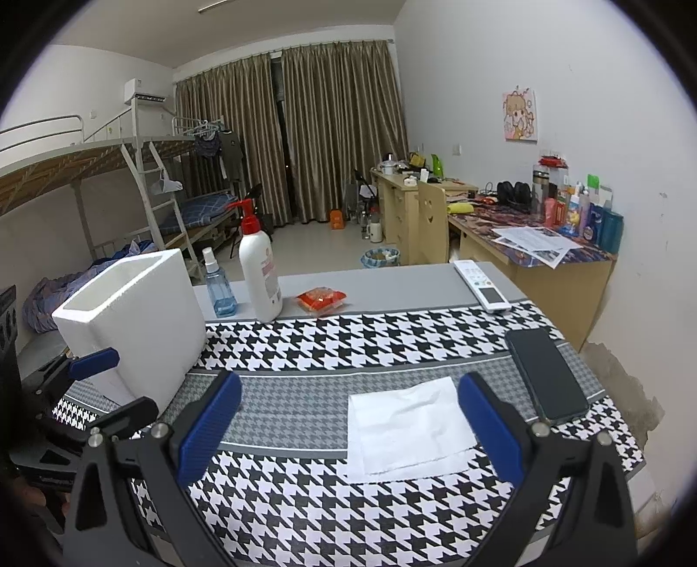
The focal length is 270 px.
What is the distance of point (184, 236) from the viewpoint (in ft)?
6.38

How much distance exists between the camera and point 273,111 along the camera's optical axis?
2.99 metres

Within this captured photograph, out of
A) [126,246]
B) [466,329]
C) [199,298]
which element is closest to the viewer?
[466,329]

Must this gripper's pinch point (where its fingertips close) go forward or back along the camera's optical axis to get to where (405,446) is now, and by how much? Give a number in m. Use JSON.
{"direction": "forward", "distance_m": 0.090}

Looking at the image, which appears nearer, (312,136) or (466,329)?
(466,329)

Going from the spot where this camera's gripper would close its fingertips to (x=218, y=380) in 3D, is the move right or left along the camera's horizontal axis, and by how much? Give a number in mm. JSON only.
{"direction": "left", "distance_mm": 54}

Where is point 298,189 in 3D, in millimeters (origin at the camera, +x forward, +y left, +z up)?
(3580, 721, 1539)

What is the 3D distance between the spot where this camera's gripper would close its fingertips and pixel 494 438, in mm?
76

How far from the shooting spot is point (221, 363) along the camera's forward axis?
1.149ft

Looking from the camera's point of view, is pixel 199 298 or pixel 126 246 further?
pixel 126 246

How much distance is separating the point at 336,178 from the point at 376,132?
0.89 metres

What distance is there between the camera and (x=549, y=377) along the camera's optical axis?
0.821 ft

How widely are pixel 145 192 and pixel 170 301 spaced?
1.78 metres

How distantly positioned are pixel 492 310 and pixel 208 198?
3.82 m

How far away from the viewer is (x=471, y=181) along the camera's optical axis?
1736mm

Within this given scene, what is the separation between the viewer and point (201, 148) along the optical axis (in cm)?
229.9

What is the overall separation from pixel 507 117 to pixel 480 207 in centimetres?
70.6

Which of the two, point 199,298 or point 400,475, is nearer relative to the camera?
point 400,475

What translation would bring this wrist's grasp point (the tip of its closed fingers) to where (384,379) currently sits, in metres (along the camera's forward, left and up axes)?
(0.180, -0.043, -0.063)

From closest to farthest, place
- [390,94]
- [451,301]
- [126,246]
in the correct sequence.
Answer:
[451,301]
[126,246]
[390,94]

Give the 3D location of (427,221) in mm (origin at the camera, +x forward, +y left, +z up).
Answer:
(1190, -371, 353)

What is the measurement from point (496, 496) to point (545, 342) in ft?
0.77

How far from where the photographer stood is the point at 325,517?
17.0 cm

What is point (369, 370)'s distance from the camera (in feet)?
1.06

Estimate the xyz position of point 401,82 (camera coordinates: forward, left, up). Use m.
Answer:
(2.785, -0.739, 2.992)

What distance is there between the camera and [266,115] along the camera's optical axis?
3002mm

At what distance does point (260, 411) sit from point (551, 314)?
0.83 m
